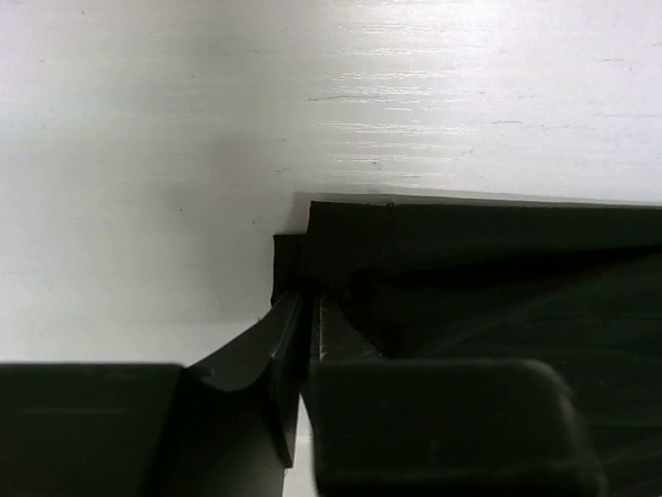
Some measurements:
Q1. Is the distance from the camera to the point at (302, 115) greater than the distance to the point at (266, 292)? (yes/no)
A1. no

Q2. please estimate depth for the point at (463, 227)
Give it in mm. Reply in plain English.
A2. The camera sees the point at (463, 227) at a depth of 134mm.

Q3. How far is the point at (538, 20) from me, looking through this camera (mm)? Reply in plain English.
A3. The camera sees the point at (538, 20) at a depth of 100mm.

Q4. Is the point at (393, 16) nearer the camera than the point at (413, 329), or is it the reverse? Reply in plain English.
A4. Depth-wise, of the point at (393, 16) and the point at (413, 329), the nearer is the point at (393, 16).

Q5. Find the depth of the point at (398, 354). Give it in mm. Reply in plain English.
A5. The distance from the camera to the point at (398, 354) is 161mm.

Q6. I'm wondering how far the point at (463, 227) is from the point at (538, 20). Give it in mm. Reply in plain English.
A6. The distance of the point at (538, 20) from the point at (463, 227) is about 60mm.

